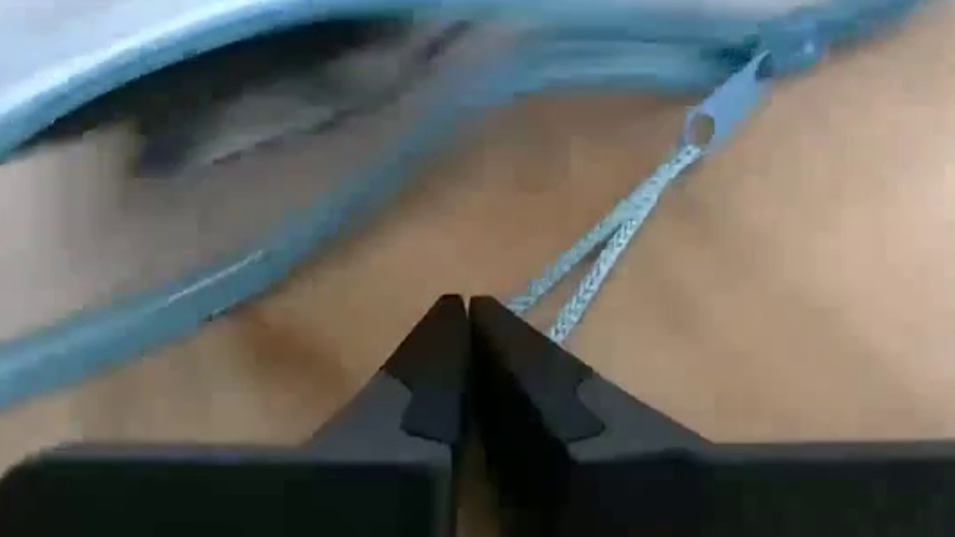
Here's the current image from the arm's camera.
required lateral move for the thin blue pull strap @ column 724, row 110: right
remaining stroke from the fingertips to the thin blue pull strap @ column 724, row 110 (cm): 2.1
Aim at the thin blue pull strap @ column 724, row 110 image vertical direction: up
